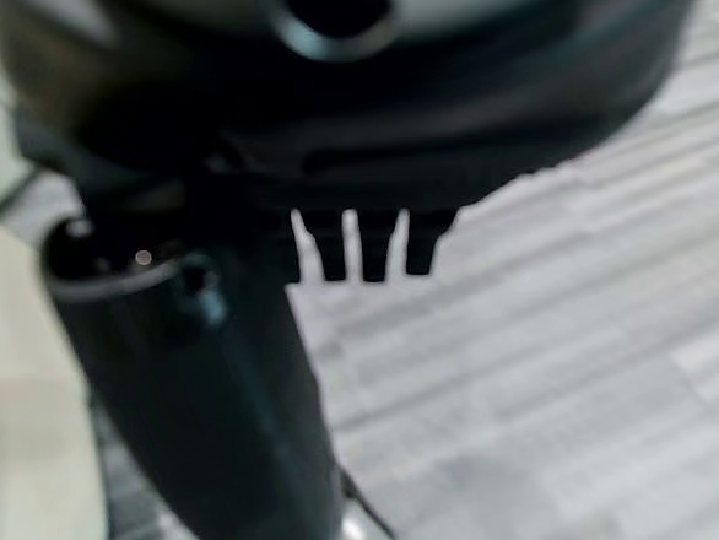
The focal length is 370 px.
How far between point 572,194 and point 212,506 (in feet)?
2.80

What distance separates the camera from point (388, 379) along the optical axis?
60.6 centimetres

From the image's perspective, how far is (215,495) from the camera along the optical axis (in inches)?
2.97

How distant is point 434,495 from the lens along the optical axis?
521 mm

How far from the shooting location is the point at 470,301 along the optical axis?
0.66 m

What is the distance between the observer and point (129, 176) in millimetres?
63

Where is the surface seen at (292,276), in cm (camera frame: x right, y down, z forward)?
(-2.0, 0.2, 11.0)

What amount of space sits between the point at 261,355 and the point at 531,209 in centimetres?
78.5

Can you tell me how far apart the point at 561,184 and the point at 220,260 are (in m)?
0.85

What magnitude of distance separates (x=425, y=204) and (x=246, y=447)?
5.9 centimetres

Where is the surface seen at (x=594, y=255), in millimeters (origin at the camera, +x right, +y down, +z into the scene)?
(445, -27, 691)

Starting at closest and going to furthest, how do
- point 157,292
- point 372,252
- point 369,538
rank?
1. point 157,292
2. point 372,252
3. point 369,538

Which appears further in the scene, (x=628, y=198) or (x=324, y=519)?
(x=628, y=198)

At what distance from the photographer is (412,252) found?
12.6cm

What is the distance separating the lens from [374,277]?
0.452 ft

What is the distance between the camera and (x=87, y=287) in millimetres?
57

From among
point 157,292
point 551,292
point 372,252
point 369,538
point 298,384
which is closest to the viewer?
point 157,292

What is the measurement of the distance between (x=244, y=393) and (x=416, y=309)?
60.8 centimetres

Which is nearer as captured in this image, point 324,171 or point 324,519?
point 324,171

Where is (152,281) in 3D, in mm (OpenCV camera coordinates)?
(-31, 2, 57)

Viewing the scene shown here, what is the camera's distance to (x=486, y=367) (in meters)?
0.60

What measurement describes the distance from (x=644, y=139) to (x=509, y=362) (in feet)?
2.02

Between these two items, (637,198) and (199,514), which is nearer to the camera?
(199,514)
